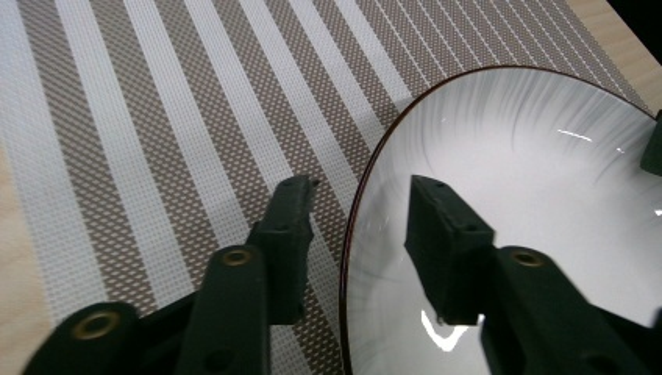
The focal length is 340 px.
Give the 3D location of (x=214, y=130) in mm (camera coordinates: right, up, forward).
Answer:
(-44, 21, 127)

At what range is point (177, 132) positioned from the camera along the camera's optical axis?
4.83 inches

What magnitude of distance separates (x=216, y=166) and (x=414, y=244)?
2.94 inches

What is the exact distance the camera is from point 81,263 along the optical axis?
0.331ft

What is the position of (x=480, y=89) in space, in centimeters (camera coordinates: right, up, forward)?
(5.8, 3.8, 13.2)

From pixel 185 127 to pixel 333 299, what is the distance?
0.08 metres

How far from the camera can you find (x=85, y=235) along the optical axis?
10.4 cm

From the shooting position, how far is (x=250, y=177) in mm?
124

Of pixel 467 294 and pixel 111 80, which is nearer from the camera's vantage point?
pixel 467 294

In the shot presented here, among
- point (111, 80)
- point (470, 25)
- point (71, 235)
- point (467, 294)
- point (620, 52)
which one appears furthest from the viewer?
point (620, 52)

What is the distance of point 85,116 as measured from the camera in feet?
0.38

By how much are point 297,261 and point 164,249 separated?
0.06 meters

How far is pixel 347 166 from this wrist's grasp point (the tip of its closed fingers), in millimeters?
27

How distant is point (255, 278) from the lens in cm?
6.3

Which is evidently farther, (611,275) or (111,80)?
(611,275)

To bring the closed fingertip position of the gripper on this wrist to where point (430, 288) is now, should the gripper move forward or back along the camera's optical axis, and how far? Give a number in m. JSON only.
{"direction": "back", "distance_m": 0.032}

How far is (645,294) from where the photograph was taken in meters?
0.15

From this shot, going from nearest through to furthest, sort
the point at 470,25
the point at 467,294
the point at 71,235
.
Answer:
the point at 467,294, the point at 71,235, the point at 470,25

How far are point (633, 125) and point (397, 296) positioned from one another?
0.13 metres

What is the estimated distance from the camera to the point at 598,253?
153mm

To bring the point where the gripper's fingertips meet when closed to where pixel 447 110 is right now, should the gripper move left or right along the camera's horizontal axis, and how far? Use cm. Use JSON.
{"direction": "right", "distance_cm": 3.5}

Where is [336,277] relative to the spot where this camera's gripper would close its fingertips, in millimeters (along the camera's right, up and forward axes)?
(-8, -24, 6)

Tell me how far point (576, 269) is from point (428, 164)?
0.287 ft

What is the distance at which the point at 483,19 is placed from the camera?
0.629 feet

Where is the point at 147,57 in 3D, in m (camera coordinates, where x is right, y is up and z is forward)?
(-0.071, 0.051, 0.130)

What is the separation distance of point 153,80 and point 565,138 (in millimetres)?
176

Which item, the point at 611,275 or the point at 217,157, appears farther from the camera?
the point at 611,275
